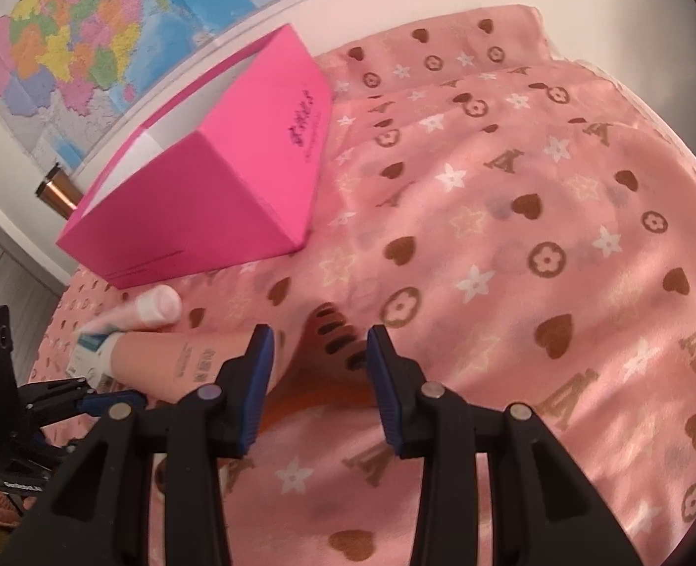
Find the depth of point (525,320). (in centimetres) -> 11.4 cm
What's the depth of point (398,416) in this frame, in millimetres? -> 76 mm
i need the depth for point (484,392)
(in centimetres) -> 10.6 cm
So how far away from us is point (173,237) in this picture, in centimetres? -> 19.8 cm
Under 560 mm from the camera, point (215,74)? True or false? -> true
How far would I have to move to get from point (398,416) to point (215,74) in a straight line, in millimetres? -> 402 mm
